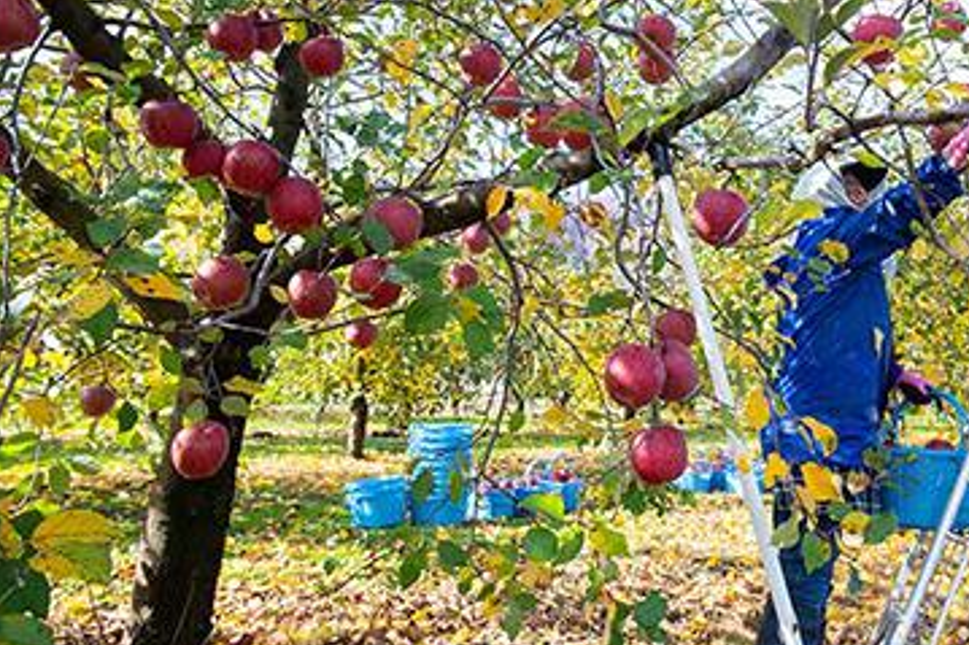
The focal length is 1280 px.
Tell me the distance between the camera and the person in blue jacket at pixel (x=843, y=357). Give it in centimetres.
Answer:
358 centimeters.
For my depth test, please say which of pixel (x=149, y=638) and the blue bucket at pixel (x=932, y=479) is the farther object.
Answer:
The blue bucket at pixel (x=932, y=479).
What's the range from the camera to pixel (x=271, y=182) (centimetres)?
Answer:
252 centimeters.
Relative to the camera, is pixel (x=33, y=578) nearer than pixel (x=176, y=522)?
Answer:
Yes.
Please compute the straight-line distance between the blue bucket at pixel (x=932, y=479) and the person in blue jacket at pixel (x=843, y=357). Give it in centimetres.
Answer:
85 centimeters.
